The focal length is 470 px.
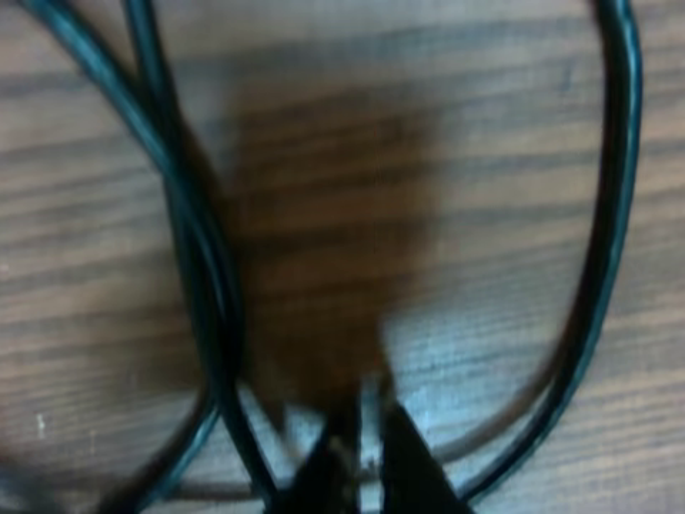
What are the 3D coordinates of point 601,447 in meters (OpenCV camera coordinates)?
(0.060, 0.044, 0.103)

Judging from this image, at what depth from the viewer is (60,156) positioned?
0.257ft

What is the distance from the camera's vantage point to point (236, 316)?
0.088m

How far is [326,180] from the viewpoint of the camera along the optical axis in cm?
8.1

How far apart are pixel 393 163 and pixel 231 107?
0.093ft

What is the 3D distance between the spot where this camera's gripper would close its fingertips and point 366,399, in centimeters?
0.5

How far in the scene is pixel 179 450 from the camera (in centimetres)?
9.8

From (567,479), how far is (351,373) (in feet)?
0.198

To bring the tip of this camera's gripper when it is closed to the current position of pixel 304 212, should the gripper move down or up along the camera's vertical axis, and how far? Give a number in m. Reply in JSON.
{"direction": "up", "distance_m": 0.042}

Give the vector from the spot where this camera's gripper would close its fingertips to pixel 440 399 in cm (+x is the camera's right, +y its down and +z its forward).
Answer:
(1.5, -0.4, 0.2)

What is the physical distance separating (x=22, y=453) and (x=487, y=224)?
0.103 metres

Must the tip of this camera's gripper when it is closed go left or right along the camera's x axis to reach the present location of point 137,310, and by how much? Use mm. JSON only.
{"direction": "left", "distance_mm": 43}

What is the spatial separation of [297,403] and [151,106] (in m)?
0.061

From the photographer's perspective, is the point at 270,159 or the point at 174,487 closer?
the point at 270,159

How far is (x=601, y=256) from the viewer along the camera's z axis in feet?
0.287

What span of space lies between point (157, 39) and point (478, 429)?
96mm

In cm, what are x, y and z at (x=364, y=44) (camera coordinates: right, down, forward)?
(0.4, -3.4, 7.4)

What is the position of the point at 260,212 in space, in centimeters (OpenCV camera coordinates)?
(-1.4, -0.8, 8.3)

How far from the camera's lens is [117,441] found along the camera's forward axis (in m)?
0.097

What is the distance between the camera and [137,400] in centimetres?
9.4

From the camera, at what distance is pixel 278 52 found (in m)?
0.074

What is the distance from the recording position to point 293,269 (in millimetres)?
86

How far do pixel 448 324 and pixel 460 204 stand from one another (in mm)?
24

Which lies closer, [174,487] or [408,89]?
[408,89]
